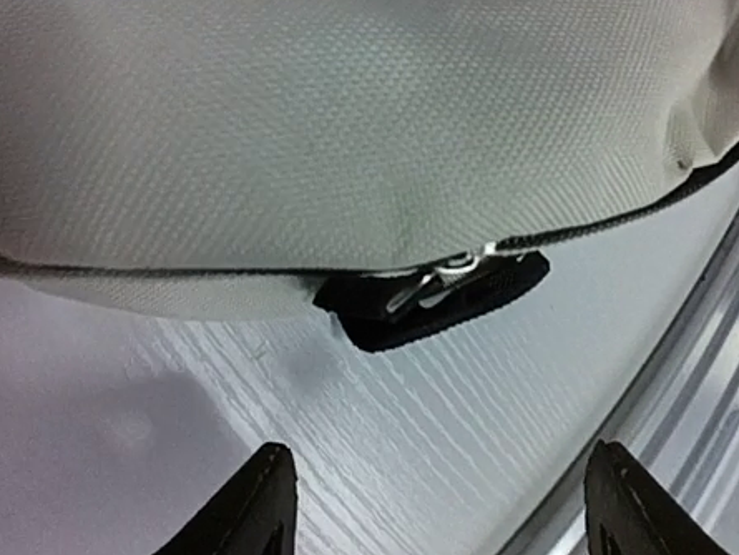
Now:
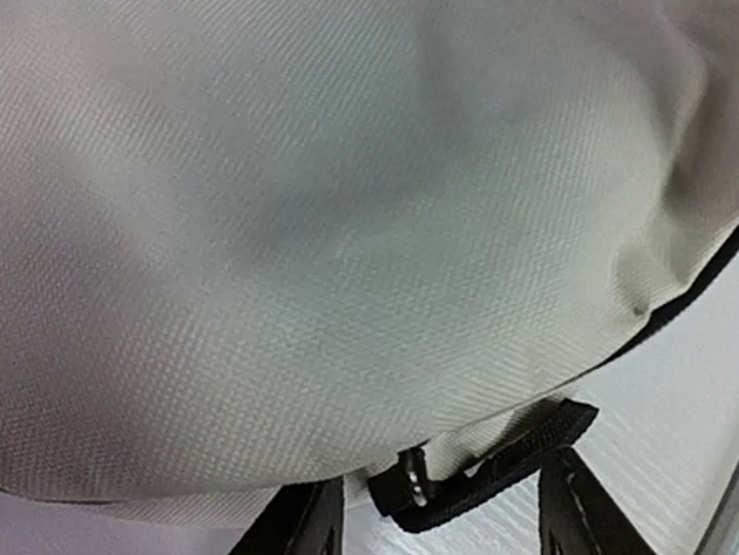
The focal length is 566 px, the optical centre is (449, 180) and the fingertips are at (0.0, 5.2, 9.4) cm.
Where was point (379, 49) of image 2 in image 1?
out of view
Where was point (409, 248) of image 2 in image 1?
[517, 29]
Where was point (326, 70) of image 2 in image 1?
out of view
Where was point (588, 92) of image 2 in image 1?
out of view
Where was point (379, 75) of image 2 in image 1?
out of view
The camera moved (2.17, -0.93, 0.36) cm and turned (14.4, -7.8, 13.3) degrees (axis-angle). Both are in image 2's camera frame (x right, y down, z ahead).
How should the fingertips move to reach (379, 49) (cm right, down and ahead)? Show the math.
Same point in image 1: out of view, so can't triangulate
Depth by eye: about 9.9 cm
Right of the camera = (x - centre x) * depth / focal length = (379 - 449) * 9.9 / 566 = -1.2 cm
Down from the camera = (y - centre y) * depth / focal length = (49 - 180) * 9.9 / 566 = -2.3 cm
Offset = (right, down, depth) - fingertips = (-1.2, -2.3, 9.9) - (0.0, 5.2, 9.4) = (-1.2, -7.5, 0.5) cm
Between the fingers? no
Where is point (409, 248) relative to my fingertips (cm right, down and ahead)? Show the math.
Same point in image 1: (517, 29)
Lens distortion: small
Corrected for the turn = (517, 29) rotated by (-14.4, 7.8, -13.3) degrees = (572, 152)
Parallax in x = 572 - 409 = 163 px
Pixels from centre = 572 - 449 = 123 px
Depth = (focal length * move right - pixels from centre * move ahead) / parallax = (566 * 2.17 - 123 * 0.36) / 163 = (1228.22 - 44.28) / 163 = 1183.94 / 163 = 7.3 cm
Right of the camera = (x - centre x) * depth / focal length = (409 - 449) * 7.3 / 566 = -0.5 cm
Down from the camera = (y - centre y) * depth / focal length = (248 - 180) * 7.3 / 566 = 0.9 cm
Offset = (right, down, depth) - fingertips = (-0.5, 0.9, 7.3) - (0.0, 5.2, 9.4) = (-0.5, -4.3, -2.1) cm
Between the fingers? no
